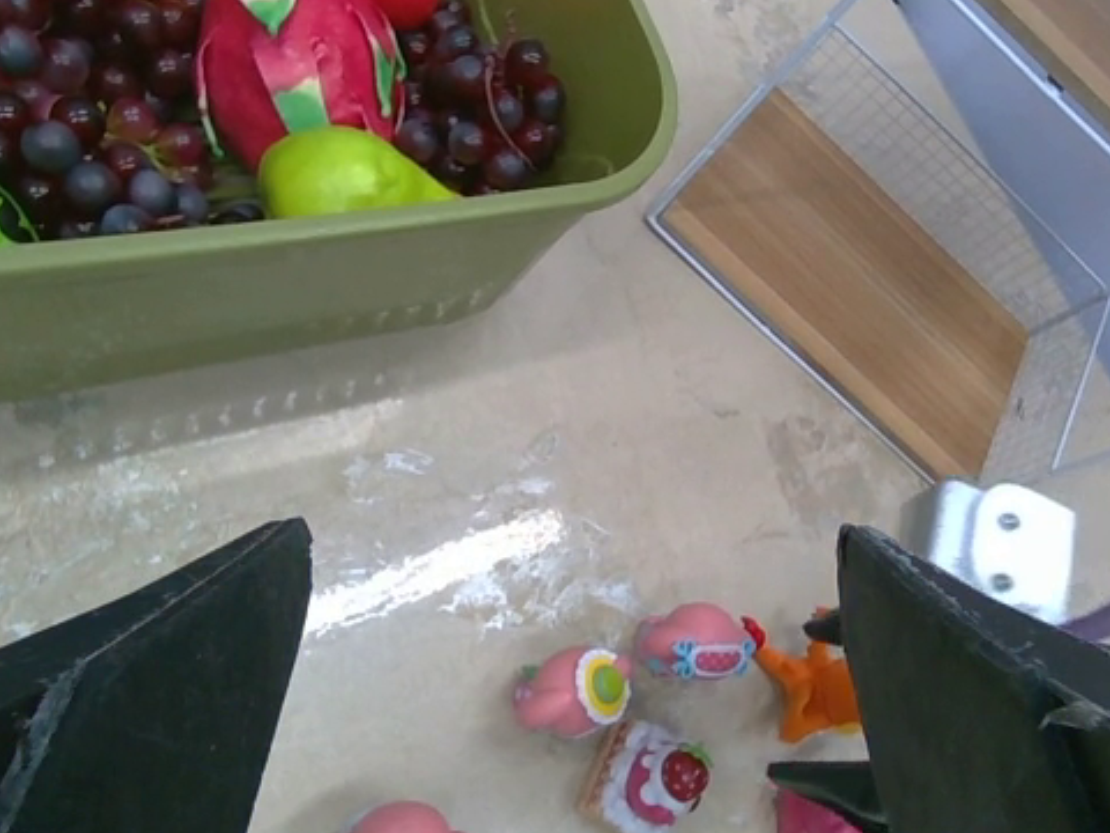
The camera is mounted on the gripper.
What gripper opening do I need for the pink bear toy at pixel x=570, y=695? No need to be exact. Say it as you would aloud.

Four centimetres.

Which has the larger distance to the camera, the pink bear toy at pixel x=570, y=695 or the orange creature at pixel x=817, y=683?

The orange creature.

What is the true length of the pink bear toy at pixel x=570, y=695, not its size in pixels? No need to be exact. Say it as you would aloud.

Five centimetres.

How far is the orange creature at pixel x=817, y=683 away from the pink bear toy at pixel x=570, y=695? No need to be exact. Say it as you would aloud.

Sixteen centimetres.

